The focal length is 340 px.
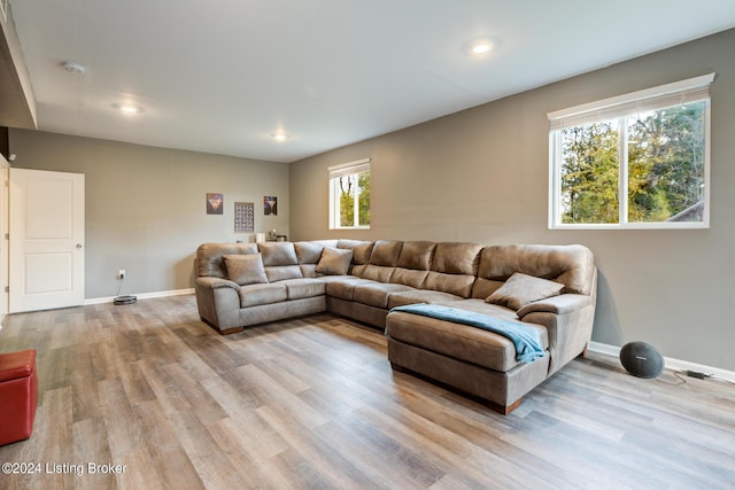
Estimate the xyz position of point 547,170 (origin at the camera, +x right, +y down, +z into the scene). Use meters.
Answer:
(1.86, -0.77, 3.57)

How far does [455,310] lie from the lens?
2.72 m

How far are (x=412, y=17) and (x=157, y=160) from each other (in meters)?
5.31

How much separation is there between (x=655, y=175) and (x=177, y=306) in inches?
237

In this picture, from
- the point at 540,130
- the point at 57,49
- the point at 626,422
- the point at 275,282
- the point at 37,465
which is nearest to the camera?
the point at 37,465

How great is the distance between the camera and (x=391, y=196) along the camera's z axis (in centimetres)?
531

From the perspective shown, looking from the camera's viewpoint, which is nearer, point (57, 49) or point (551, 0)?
point (551, 0)

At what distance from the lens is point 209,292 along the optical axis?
3869 mm

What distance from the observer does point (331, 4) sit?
2281 millimetres

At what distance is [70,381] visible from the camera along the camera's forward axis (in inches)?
104

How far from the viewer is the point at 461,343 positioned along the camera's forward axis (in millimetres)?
2332

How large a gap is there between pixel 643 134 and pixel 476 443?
9.92ft

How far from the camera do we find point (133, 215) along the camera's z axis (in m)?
5.78

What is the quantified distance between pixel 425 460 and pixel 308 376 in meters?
1.24

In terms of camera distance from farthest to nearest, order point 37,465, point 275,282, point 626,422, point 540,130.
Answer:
point 275,282 > point 540,130 > point 626,422 > point 37,465

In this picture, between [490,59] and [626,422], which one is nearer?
[626,422]

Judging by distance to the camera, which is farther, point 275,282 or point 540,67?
point 275,282

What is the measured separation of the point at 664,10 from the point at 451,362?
282cm

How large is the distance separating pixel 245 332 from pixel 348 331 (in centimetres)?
118

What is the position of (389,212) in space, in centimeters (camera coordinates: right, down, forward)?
(35, -50, 534)

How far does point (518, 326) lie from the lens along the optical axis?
237 cm

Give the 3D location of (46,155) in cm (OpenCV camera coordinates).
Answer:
(-470, -131, 504)

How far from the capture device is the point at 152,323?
14.1 feet
